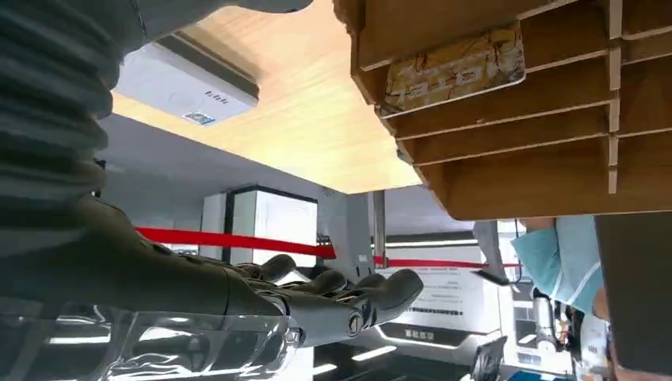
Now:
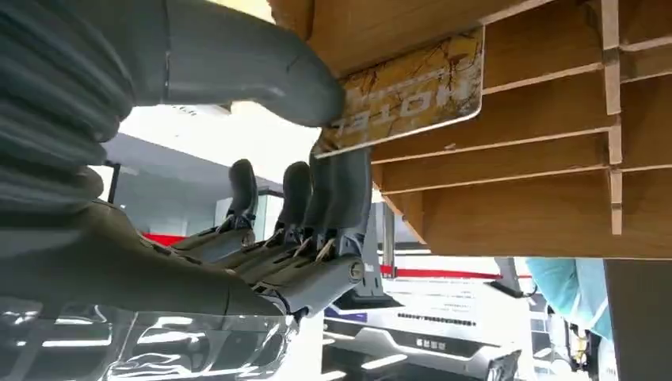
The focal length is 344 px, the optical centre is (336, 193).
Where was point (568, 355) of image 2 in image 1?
[552, 336]
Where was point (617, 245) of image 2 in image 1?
[611, 203]
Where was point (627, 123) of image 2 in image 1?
[623, 97]
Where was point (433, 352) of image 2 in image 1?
[421, 342]
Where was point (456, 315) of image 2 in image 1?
[444, 305]
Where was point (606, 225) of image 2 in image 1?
[602, 186]
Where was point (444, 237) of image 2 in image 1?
[463, 204]
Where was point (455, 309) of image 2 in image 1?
[442, 299]
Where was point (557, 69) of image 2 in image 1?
[573, 54]
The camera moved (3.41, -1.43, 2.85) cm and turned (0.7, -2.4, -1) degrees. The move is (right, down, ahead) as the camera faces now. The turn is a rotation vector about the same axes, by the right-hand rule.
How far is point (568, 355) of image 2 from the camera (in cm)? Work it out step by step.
In image 1: (552, 336)
Lens distortion: small
Corrected for the turn = (552, 336) rotated by (-0.7, 2.4, 1) degrees = (571, 349)
Disparity in y = 349 − 355 = -6 px, too small to triangulate
Depth ≈ 148.0 cm
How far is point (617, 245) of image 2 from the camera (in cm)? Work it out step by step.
In image 1: (611, 203)
Lens distortion: small
Corrected for the turn = (611, 203) rotated by (-0.7, 2.4, 1) degrees = (635, 213)
Disparity in y = 213 − 245 = -32 px
Pixels from centre = 213 − 193 = 20 px
Depth = (focal length × move down − pixels from centre × move ahead) ÷ disparity = (344 × (-1.43) − 20 × 2.85) ÷ (-32) = (-491.92 − 57) ÷ (-32) = -548.92 ÷ (-32) = 17.2 cm
